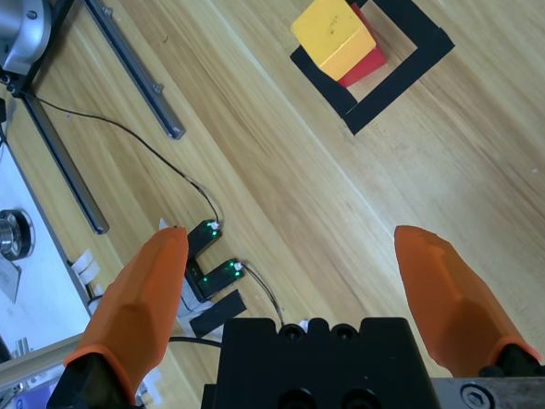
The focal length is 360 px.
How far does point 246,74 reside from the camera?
37.7cm

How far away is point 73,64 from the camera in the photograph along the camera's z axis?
1.693 ft

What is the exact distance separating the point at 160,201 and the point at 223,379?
403mm

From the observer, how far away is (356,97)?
12.68 inches

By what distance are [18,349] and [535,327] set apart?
31.39 inches

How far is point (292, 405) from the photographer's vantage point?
6.6cm

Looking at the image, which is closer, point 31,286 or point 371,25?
point 371,25

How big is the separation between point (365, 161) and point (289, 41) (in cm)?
13.9

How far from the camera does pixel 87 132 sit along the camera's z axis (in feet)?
1.678

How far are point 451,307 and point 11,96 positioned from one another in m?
0.718

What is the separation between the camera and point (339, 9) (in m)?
0.246

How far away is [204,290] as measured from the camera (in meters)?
0.402

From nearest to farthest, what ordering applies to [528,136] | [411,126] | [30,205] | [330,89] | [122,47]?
[528,136] < [411,126] < [330,89] < [122,47] < [30,205]

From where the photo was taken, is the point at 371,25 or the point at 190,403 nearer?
the point at 371,25

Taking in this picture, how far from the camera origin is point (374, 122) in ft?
1.036

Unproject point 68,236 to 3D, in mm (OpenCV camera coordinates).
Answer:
(-312, 49, 551)

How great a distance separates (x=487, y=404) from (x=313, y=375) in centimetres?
3.6

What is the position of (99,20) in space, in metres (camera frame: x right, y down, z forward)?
(-0.216, -0.230, 0.461)

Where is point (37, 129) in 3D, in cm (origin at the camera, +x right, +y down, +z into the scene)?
(-34.8, -11.1, 54.0)

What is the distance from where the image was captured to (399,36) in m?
0.302

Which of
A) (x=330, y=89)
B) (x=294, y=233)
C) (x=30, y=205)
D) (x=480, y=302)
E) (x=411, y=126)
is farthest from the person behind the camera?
(x=30, y=205)

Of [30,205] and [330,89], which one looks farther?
[30,205]

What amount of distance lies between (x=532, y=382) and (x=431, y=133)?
251 millimetres
